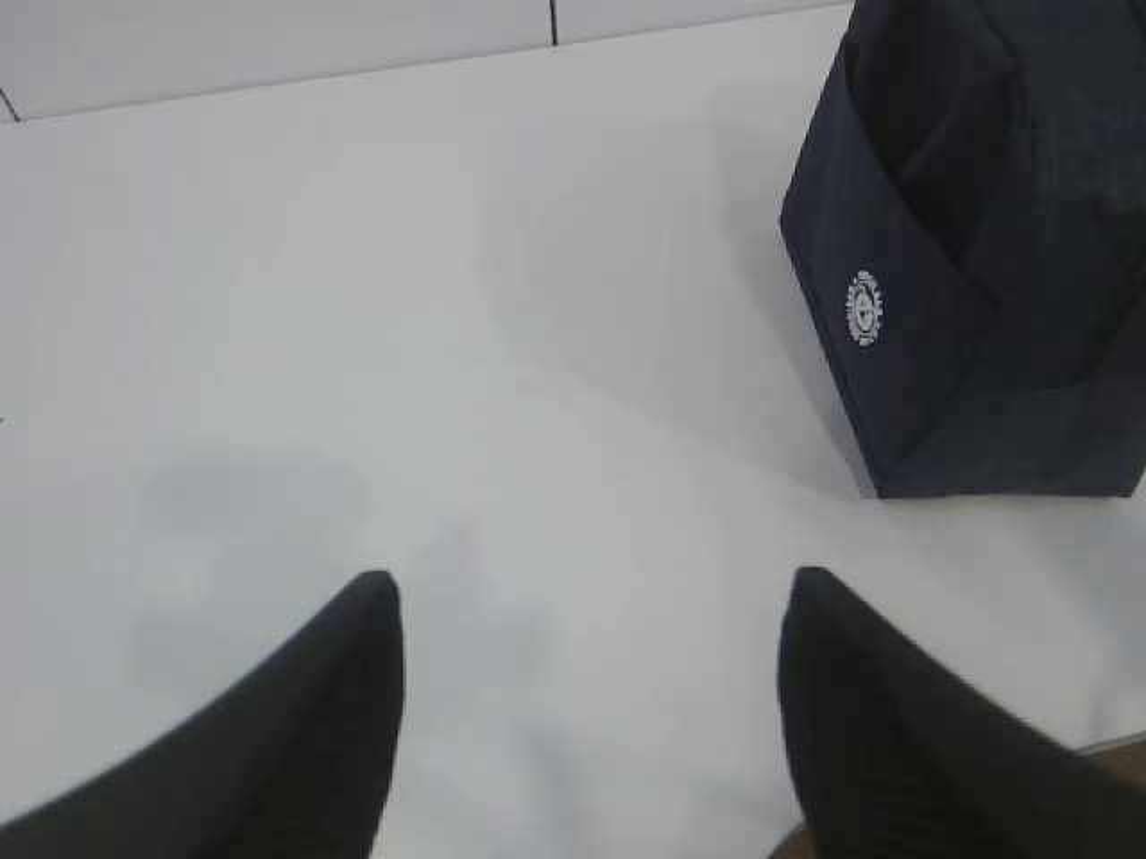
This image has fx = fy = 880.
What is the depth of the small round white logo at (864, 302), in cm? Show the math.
Physical span ≈ 3.4 cm
Opposite edges: (864, 271), (864, 346)
Span in pixels = 346 - 271 = 75 px
Distance from the camera = focal length * physical span / span in pixels = 880 * 3.4 / 75 = 39.9 cm
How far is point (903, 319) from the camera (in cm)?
37.3
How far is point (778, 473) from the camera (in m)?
0.422
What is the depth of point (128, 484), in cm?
43.6
